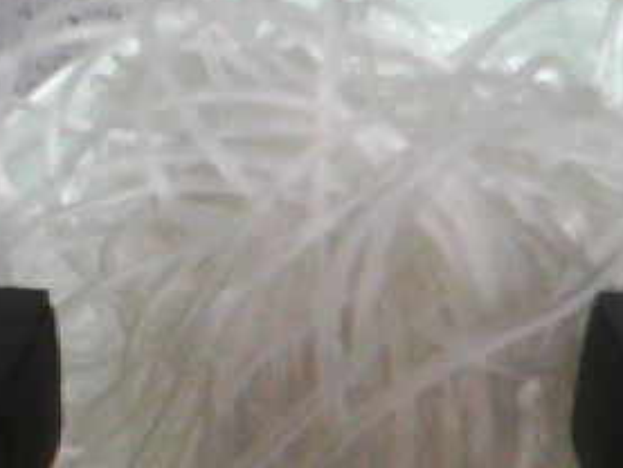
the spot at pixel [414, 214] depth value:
140 mm
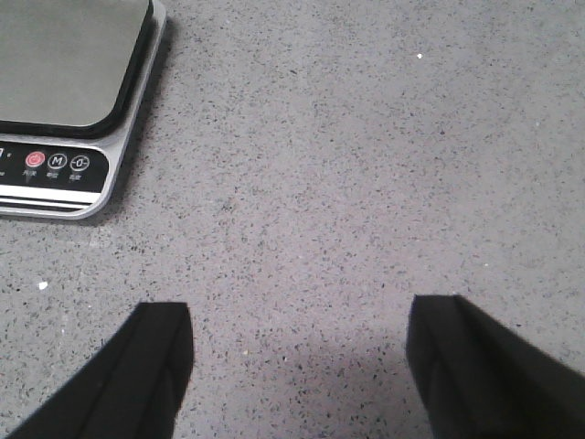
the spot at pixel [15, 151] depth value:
295 mm
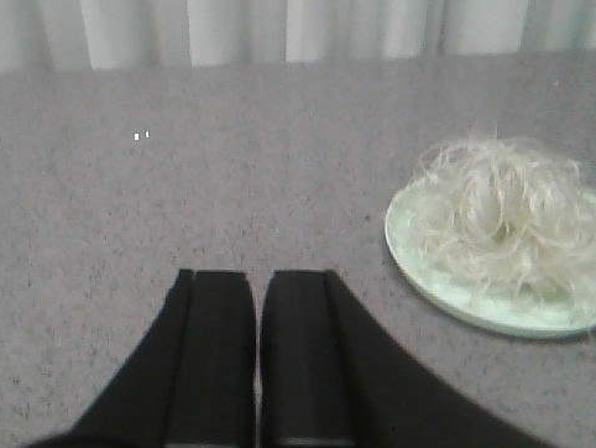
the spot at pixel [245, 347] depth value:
95 mm
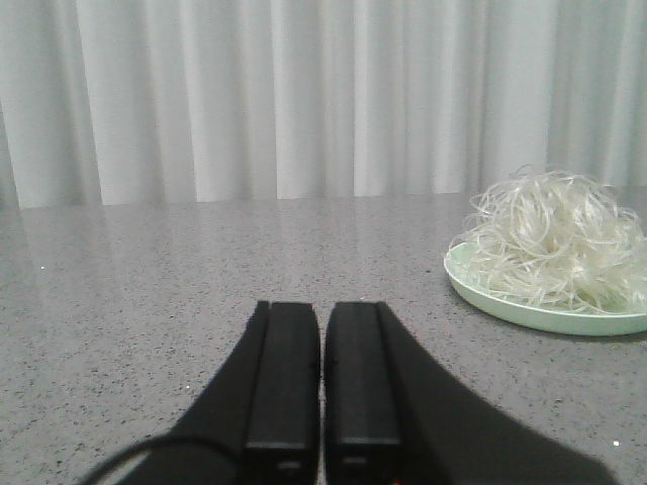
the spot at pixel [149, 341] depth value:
368 mm
